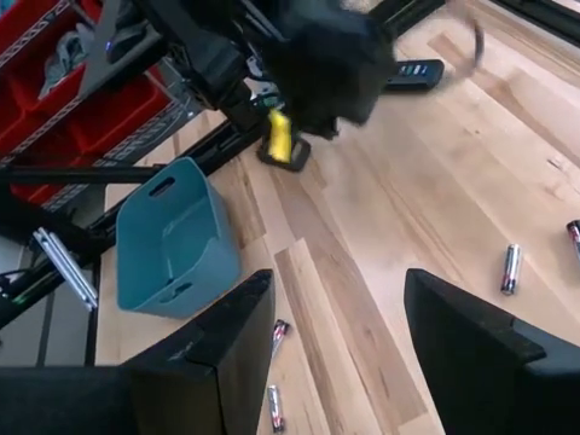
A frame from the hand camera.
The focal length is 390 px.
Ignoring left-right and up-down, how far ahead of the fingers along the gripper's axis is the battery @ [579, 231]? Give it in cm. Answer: 20.1 cm
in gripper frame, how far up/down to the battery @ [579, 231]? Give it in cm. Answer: 6.6 cm down
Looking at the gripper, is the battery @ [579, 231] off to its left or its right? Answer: right
